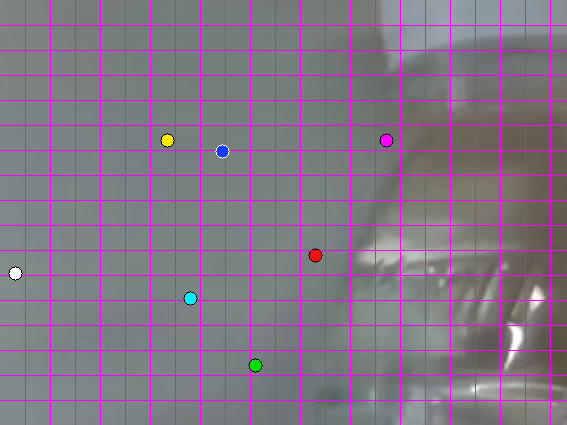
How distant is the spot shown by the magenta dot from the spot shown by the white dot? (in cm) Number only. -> 6.5
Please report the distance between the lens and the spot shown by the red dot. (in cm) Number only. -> 20.5
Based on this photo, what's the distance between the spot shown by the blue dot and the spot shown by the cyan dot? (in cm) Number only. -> 2.5
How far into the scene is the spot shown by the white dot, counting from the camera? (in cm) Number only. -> 19.4
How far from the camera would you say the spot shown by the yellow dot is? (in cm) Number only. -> 20.3
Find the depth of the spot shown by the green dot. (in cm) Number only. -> 20.0
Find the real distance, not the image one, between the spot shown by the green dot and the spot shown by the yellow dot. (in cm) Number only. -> 3.9
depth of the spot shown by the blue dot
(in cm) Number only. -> 20.5
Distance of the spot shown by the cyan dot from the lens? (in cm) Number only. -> 20.0
